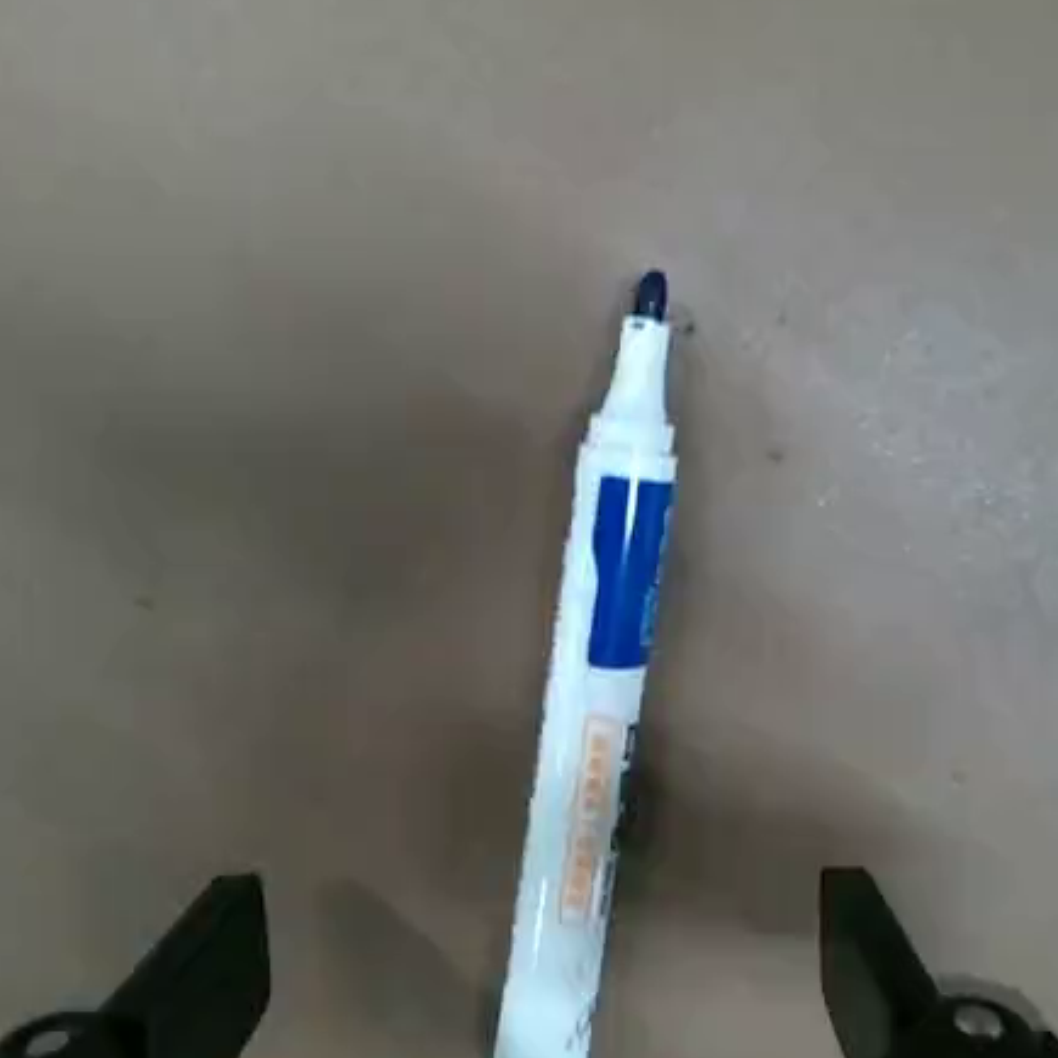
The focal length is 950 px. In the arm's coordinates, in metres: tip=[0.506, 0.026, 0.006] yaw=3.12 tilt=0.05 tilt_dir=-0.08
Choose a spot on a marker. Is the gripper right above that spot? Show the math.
Marker: at (601, 667)
Spot straight below the gripper: (552, 878)
Gap right in the image ≈ 0.009 m
Gap up in the image ≈ 0.039 m
Image right, in the arm's axes = (cos(yaw), sin(yaw)) = (cos(3.12), sin(3.12)) = (-1.000, 0.022)
Image up, in the arm's axes = (-sin(yaw), cos(yaw)) = (-0.022, -1.000)
Move = gap right × image right + gap up × image up = 0.009 × (-1.000, 0.022) + 0.039 × (-0.022, -1.000) = (-0.010, -0.039) m
New position = tip + move = (0.506, 0.026) + (-0.010, -0.039) = (0.496, -0.013) m
Length of the move = √((-0.010)² + (-0.039)²) = 0.040 m
Lined up (within 0.02 m)? 0.040 ≥ 0.02, so no
